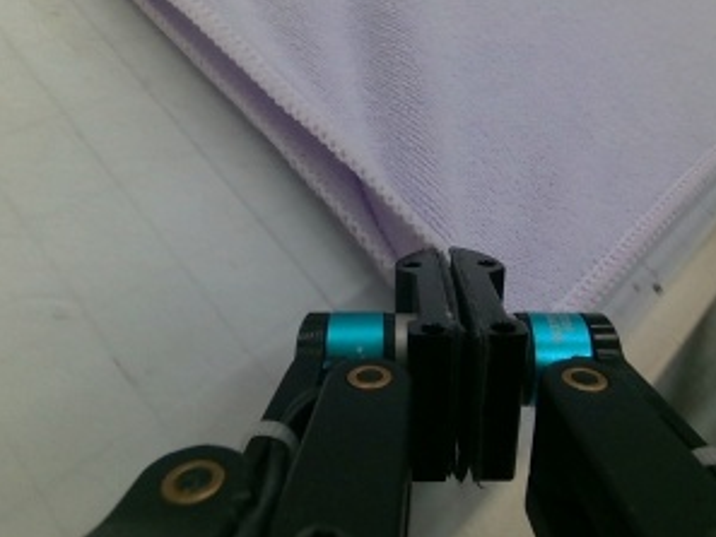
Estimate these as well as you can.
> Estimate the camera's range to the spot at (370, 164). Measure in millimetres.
124 millimetres
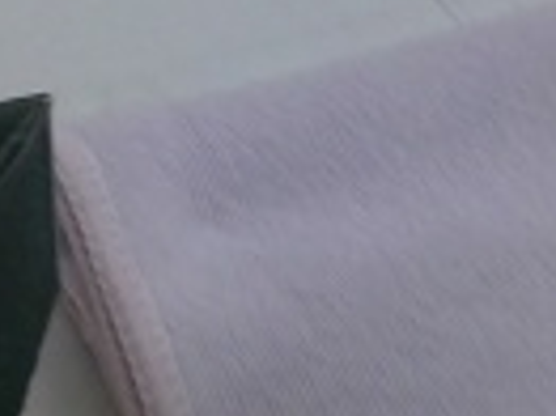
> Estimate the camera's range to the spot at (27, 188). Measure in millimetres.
88 millimetres
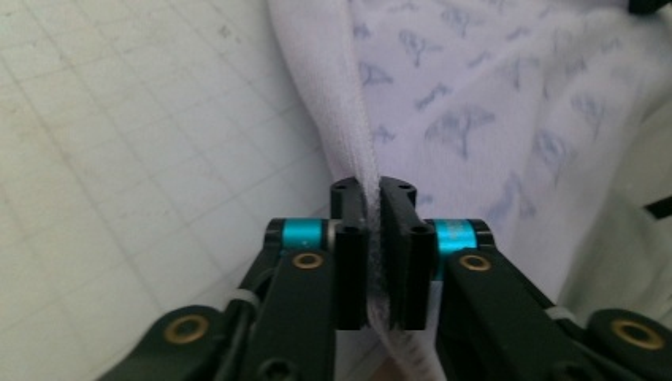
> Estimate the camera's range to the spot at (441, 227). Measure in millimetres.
83 millimetres
